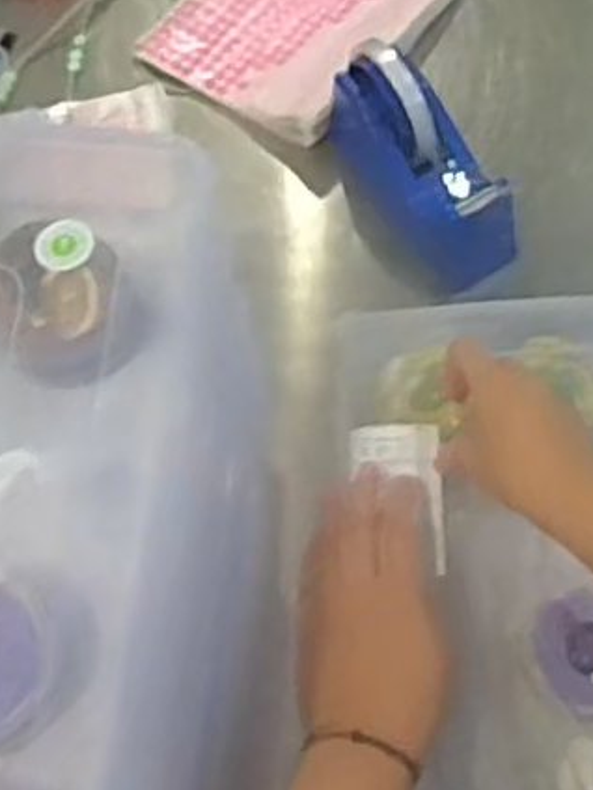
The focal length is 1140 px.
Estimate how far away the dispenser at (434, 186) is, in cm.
79.1
